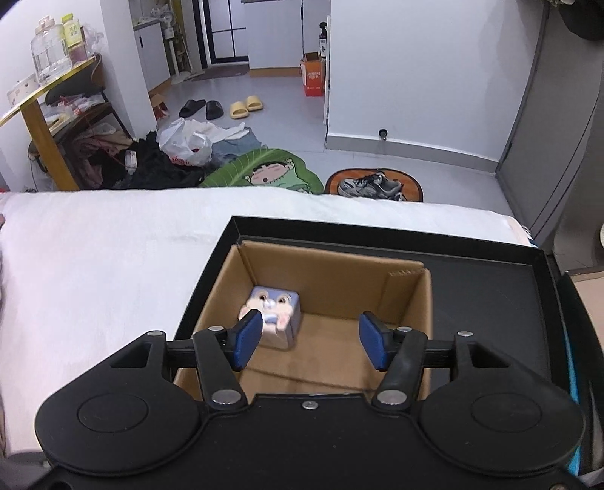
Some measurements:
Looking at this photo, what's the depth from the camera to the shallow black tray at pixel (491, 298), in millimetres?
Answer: approximately 282 mm
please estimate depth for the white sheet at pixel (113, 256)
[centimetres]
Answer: approximately 34.6 cm
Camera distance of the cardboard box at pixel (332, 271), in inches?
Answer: approximately 8.7 in
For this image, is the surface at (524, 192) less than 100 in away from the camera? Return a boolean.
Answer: true
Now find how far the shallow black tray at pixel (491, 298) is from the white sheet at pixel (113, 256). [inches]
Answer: approximately 20.4 in
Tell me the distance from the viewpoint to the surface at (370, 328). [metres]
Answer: approximately 0.107 m
